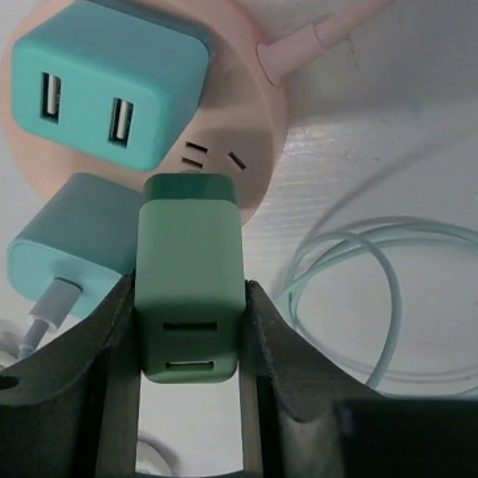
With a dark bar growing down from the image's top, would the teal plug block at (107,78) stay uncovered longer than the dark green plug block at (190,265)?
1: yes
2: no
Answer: 2
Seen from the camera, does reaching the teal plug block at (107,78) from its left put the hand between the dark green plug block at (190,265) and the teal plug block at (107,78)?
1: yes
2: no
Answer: 2
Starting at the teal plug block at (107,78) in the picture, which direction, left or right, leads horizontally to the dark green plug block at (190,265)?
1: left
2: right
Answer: 2
